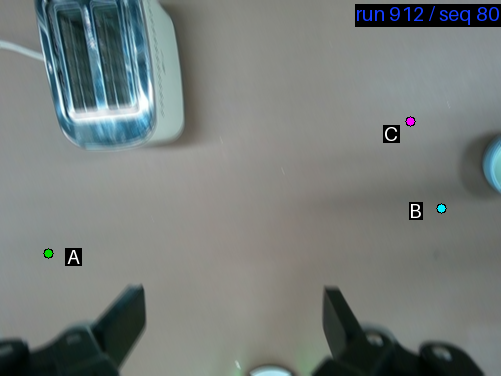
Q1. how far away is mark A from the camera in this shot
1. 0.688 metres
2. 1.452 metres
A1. 1.

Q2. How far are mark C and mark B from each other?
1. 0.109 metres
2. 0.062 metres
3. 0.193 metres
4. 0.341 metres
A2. 3.

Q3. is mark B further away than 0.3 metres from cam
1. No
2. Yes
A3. 2.

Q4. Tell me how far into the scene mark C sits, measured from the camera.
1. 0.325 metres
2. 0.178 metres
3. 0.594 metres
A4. 3.

